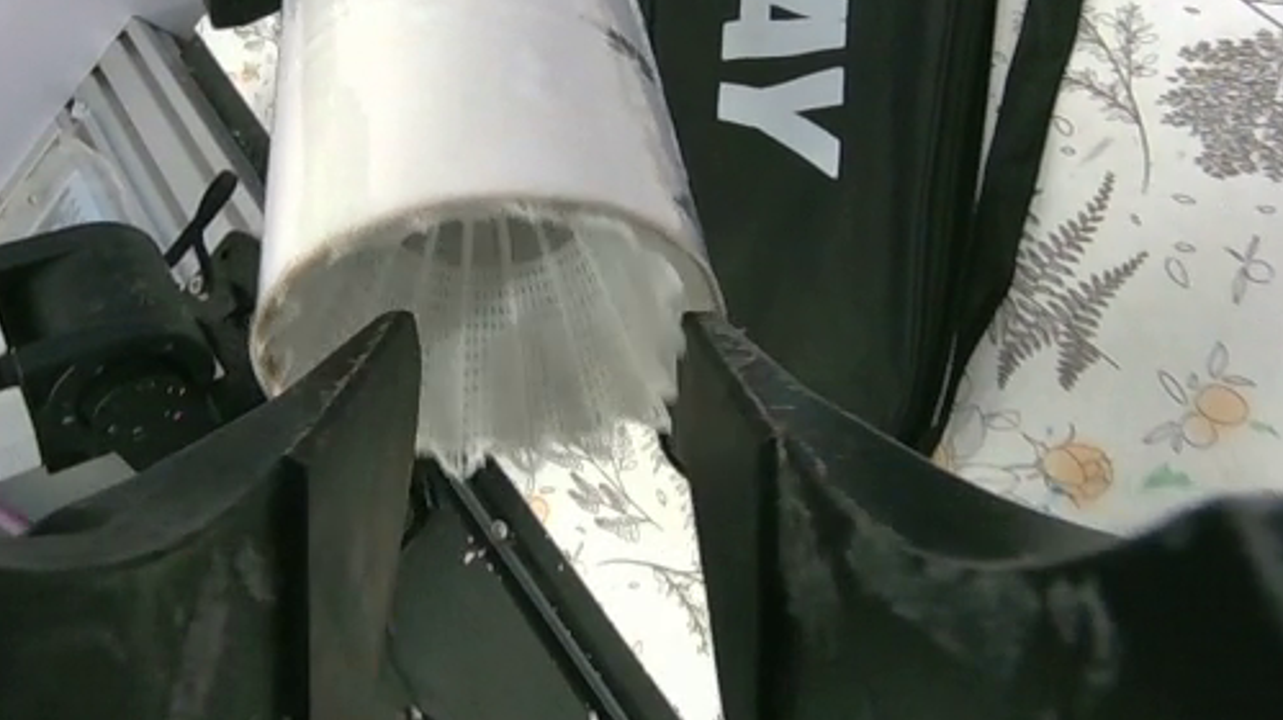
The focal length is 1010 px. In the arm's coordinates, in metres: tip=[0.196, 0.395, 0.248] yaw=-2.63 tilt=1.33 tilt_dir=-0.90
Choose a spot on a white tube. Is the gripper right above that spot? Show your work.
White tube: pixel (476, 173)
Spot straight below the gripper: (605, 370)
Offset right in the image ~ 0.007 m (measured parallel to the ground, though from here the point appears left of the landing spot)
Offset up in the image ~ 0.015 m
Image right, in the arm's axes = (cos(yaw), sin(yaw)) = (cos(-2.63), sin(-2.63)) = (-0.872, -0.490)
Image up, in the arm's axes = (-sin(yaw), cos(yaw)) = (0.490, -0.872)
Move = offset right * image right + offset up * image up = 0.007 * (-0.872, -0.490) + 0.015 * (0.490, -0.872) = (0.001, -0.017) m
New position = tip + move = (0.196, 0.395) + (0.001, -0.017) = (0.197, 0.378) m
Distance to move = sqrt(0.001**2 + (-0.017)**2) = 0.017 m
Lined up (within 0.02 m)? 0.017 < 0.02, so yes
